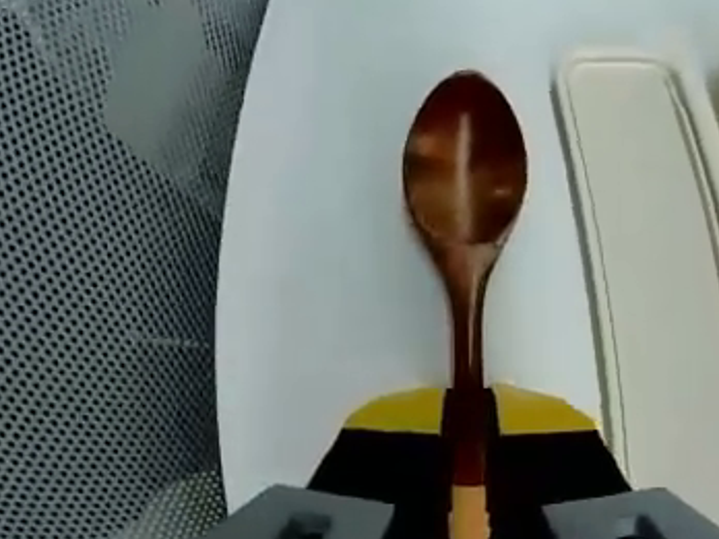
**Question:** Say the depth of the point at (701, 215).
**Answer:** 0.120 m

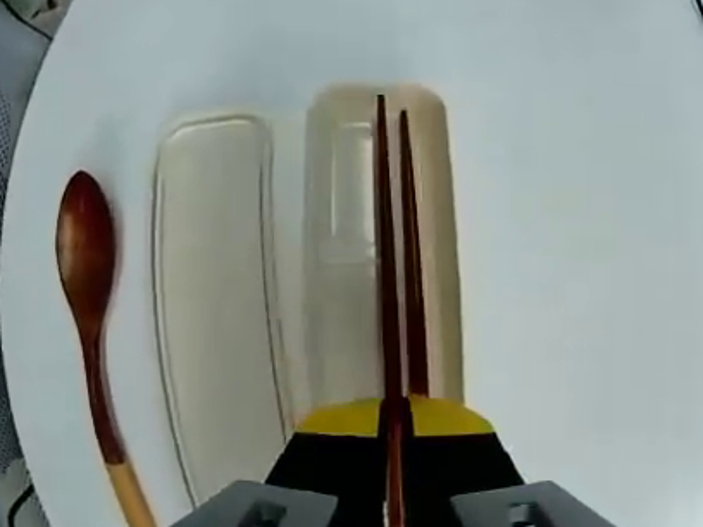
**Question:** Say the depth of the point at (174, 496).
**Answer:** 0.131 m

